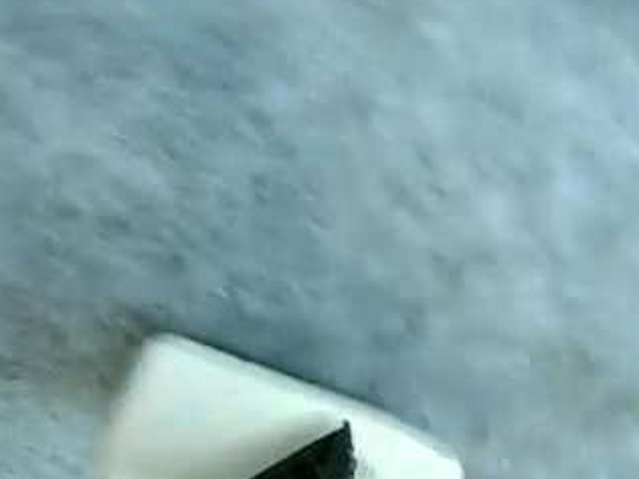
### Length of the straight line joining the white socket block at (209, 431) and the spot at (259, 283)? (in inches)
1.3 inches.

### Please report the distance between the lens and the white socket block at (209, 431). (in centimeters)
15.0 centimeters.

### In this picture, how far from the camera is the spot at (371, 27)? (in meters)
0.104 meters.

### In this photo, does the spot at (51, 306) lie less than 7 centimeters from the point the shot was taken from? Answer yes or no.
No.

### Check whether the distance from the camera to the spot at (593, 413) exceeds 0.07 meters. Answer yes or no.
Yes.

